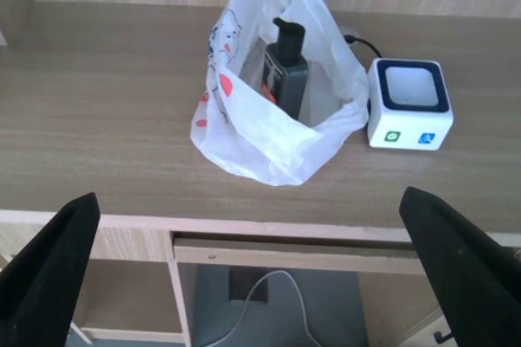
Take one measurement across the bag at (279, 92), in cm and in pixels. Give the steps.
Real size ≈ 20.4 cm
Edges: (204, 92), (367, 92)
Size in the image = 367 - 204 = 163 px
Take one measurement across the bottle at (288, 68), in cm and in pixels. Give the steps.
Real size ≈ 5.5 cm
Edges: (264, 66), (307, 70)
Size in the image = sqrt((307 - 264)^2 + (70 - 66)^2) = 43 px
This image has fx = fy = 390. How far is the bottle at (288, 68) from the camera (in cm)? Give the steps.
Distance = focal length * real size / size in the image = 390 * 5.5 / 43 = 49.9 cm
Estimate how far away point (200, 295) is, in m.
1.16
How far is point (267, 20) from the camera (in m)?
0.62
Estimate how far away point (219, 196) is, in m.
0.48
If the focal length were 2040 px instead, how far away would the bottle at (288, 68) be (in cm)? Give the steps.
Distance = focal length * real size / size in the image = 2040 * 5.5 / 43 = 260.9 cm
